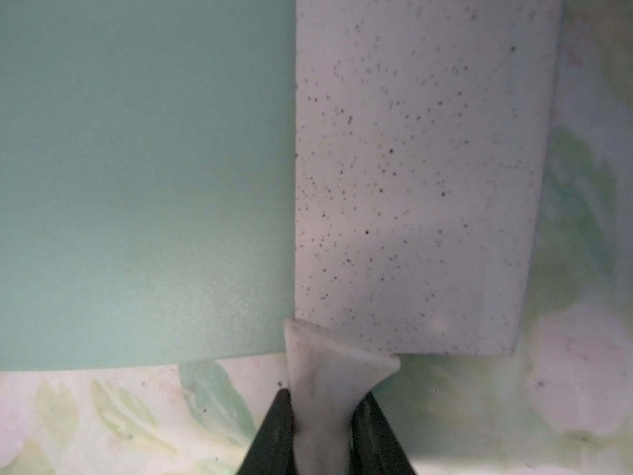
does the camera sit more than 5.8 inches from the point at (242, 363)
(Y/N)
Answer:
N.
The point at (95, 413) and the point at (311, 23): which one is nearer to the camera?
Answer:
The point at (311, 23).
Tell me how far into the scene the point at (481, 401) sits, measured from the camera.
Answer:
3.6 inches.
